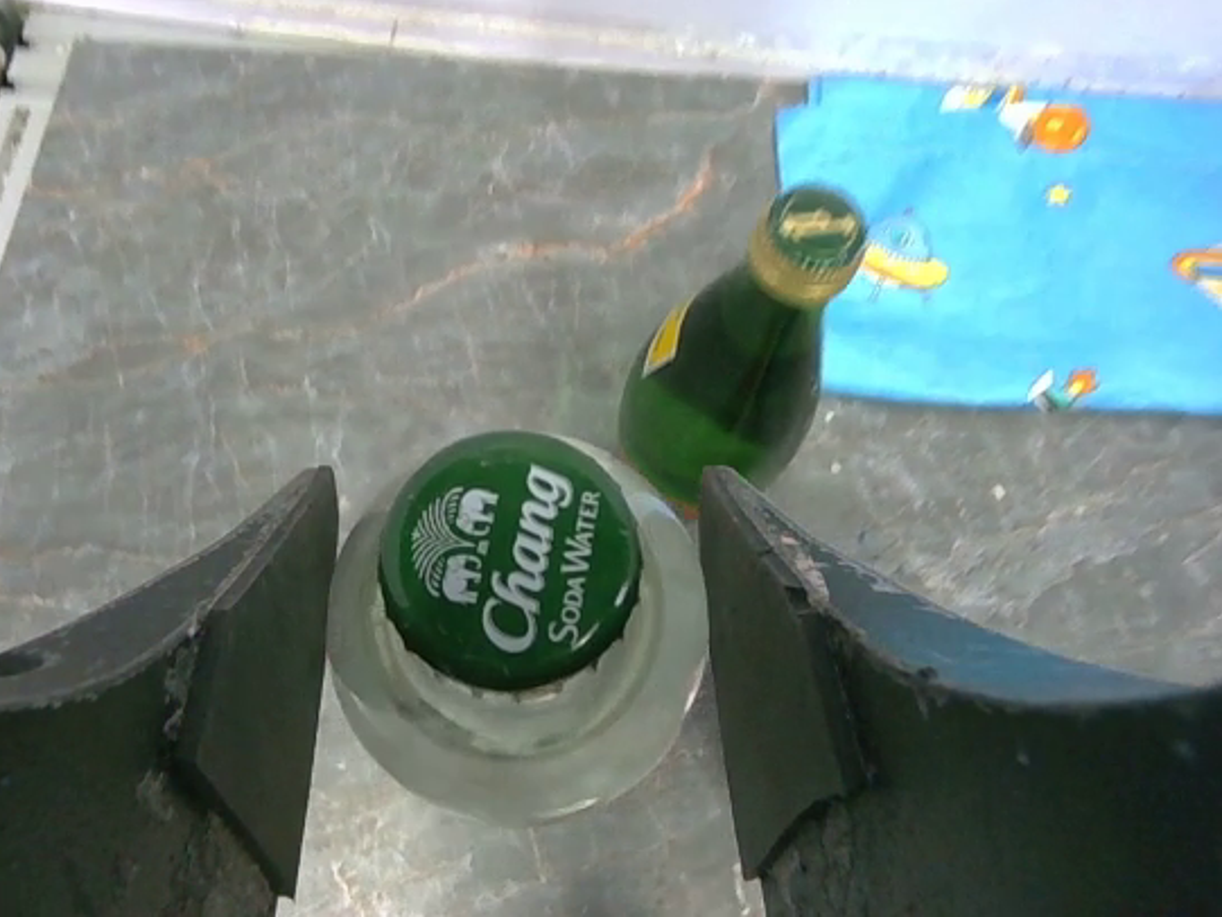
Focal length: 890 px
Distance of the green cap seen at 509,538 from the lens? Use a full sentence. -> The green cap seen at 509,538 sits 12.2cm from the camera.
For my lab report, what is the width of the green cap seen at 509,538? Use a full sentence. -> To grasp the green cap seen at 509,538, the gripper must open about 3.6cm.
